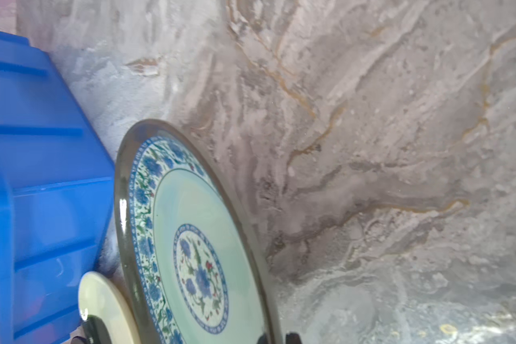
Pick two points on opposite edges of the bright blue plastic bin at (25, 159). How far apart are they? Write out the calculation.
True size ≈ 41.1 cm
Edge pixels: (1, 32), (61, 341)
Size in the image = sqrt((61 - 1)^2 + (341 - 32)^2) = 315 px
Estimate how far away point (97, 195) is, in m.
0.27
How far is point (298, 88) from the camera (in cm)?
14.5
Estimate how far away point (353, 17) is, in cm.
12.4
